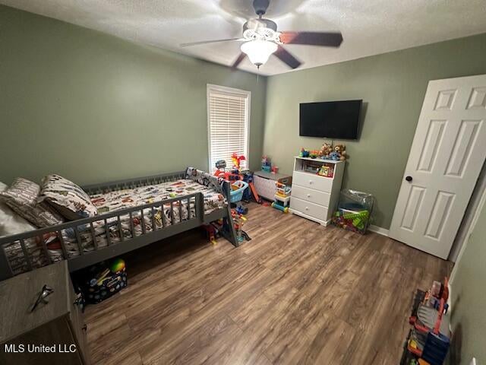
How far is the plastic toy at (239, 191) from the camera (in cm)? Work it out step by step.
Opposite edges: (238, 180), (238, 202)
Real size ≈ 34.6 cm
Size in the image = 202 − 180 = 22 px
Focal length ≈ 190 px
Depth = focal length × real size / size in the image = 190 × 34.6 / 22 = 298.8 cm
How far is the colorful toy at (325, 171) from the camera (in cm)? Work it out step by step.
Opposite edges: (318, 169), (333, 172)
Real size ≈ 24.0 cm
Size in the image = √((333 − 318)² + (172 − 169)²) = 15 px
Depth = focal length × real size / size in the image = 190 × 24.0 / 15 = 304.0 cm
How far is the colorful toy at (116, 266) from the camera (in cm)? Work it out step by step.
Opposite edges: (110, 266), (125, 266)
Real size ≈ 14.2 cm
Size in the image = 125 − 110 = 15 px
Depth = focal length × real size / size in the image = 190 × 14.2 / 15 = 179.9 cm
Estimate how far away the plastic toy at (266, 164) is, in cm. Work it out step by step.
Opposite edges: (266, 155), (266, 171)
Real size ≈ 34.3 cm
Size in the image = 171 − 155 = 16 px
Depth = focal length × real size / size in the image = 190 × 34.3 / 16 = 407.3 cm
